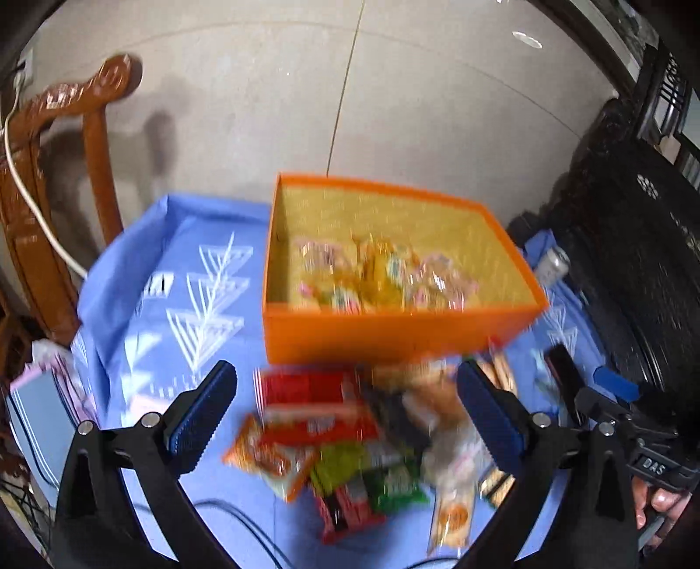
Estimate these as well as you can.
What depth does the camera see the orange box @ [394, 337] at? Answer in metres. Roughly 0.252 m.
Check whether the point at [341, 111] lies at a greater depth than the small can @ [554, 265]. Nope.
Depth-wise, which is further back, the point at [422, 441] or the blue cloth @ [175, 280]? It's the blue cloth @ [175, 280].
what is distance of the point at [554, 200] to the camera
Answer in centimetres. It's about 40.9 cm away.
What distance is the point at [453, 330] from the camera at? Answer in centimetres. 26.3 cm, roughly.
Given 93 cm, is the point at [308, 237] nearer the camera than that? Yep.
